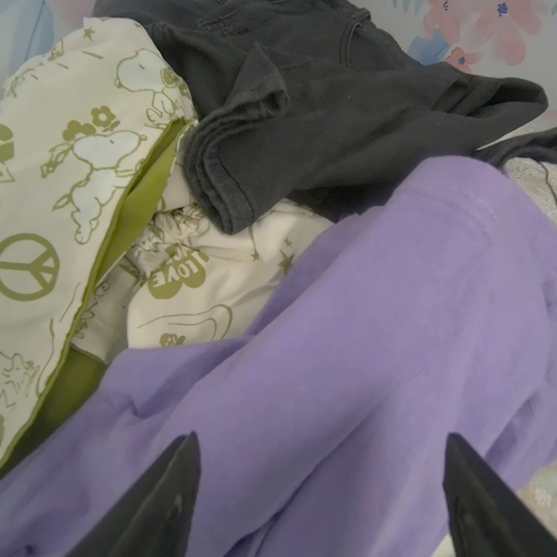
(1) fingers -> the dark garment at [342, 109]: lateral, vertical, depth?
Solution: 0.020 m to the right, then 0.059 m up, then 0.220 m forward
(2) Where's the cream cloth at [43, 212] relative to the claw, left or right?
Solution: Left
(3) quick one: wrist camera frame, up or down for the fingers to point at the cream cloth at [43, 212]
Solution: Up
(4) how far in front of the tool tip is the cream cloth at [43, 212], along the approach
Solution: Approx. 0.100 m
